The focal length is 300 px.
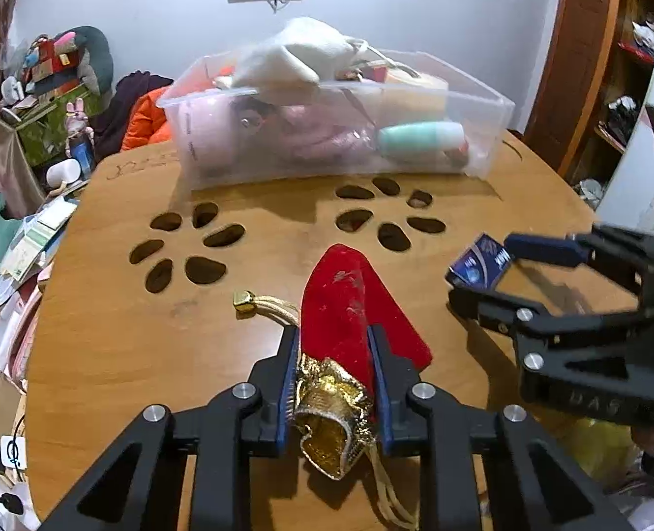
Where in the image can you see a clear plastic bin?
(483, 102)

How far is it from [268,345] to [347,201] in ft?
0.37

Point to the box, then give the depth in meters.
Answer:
(480, 262), 0.163 meters

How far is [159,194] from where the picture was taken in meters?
0.20

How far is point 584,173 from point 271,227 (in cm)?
179.3

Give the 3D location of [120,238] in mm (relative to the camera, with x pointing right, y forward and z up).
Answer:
(-142, 172, 17)

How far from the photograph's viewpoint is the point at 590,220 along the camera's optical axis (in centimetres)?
22.8

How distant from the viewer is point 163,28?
1.09 metres

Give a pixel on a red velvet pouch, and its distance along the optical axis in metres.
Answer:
[343, 303], 0.114 metres

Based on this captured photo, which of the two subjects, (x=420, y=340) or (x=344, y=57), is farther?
(x=344, y=57)

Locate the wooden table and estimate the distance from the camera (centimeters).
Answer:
(138,333), 13.1 centimeters

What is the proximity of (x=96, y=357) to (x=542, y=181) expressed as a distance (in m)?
0.41

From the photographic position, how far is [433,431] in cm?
6.1

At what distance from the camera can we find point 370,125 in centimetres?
18.8

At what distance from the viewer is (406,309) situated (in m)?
0.15

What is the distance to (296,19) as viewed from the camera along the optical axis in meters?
0.15

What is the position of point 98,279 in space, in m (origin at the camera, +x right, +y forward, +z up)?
(-0.144, 0.150, -0.010)

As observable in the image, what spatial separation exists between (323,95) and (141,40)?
1.82 m

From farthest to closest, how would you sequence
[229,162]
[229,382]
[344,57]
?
1. [229,162]
2. [344,57]
3. [229,382]

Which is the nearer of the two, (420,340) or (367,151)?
(420,340)

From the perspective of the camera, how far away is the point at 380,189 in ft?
0.71
